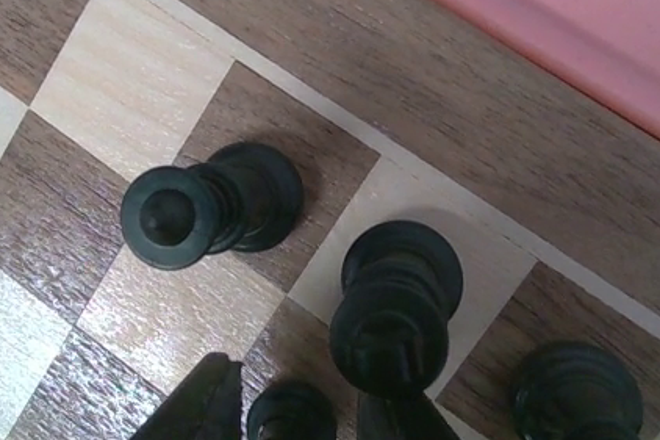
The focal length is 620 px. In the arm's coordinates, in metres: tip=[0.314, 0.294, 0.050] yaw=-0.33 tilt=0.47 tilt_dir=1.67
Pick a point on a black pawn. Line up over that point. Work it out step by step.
Black pawn: pixel (285, 432)
Where the gripper would land: (320, 364)
Gap right in the picture ≈ -0.004 m
Gap up in the picture ≈ -0.008 m
Picture right, in the arm's axes = (cos(yaw), sin(yaw)) = (cos(-0.33), sin(-0.33)) = (0.946, -0.324)
Picture up, in the arm's axes = (-sin(yaw), cos(yaw)) = (0.324, 0.946)
Move = gap right × picture right + gap up × picture up = -0.004 × (0.946, -0.324) + (-0.008) × (0.324, 0.946) = (-0.006, -0.006) m
Goal = tip + move = (0.314, 0.294) + (-0.006, -0.006) = (0.308, 0.288) m
Distance to move = √((-0.006)² + (-0.006)²) = 0.008 m
Lined up before the move (within 0.02 m)? 0.008 < 0.02, so yes
